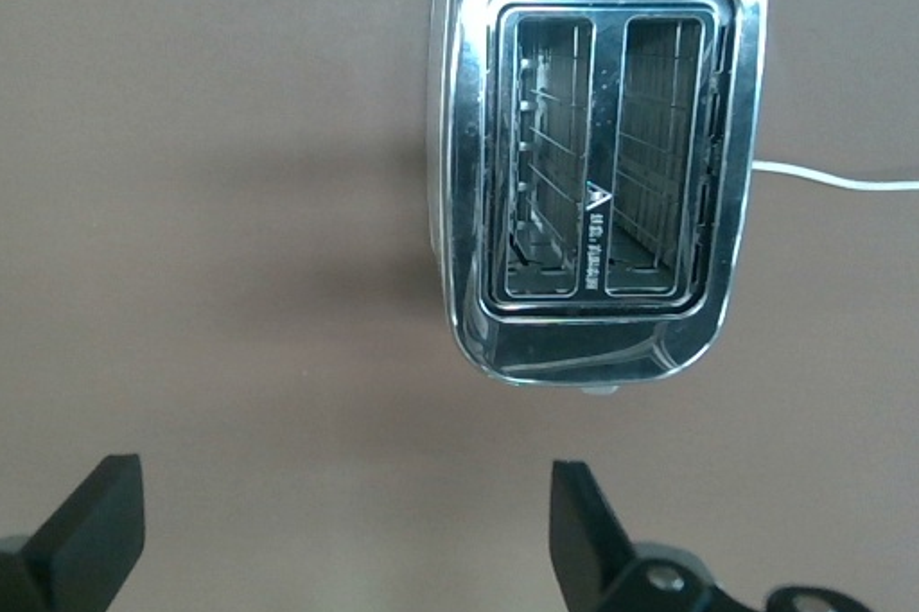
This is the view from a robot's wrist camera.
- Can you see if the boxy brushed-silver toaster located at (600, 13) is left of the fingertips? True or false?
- false
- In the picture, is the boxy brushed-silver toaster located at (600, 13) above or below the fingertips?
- above
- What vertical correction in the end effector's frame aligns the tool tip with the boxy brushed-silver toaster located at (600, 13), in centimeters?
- up 13.8 centimeters
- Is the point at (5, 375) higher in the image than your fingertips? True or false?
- true
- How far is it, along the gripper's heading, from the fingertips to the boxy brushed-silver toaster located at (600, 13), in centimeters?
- 17.7 centimeters
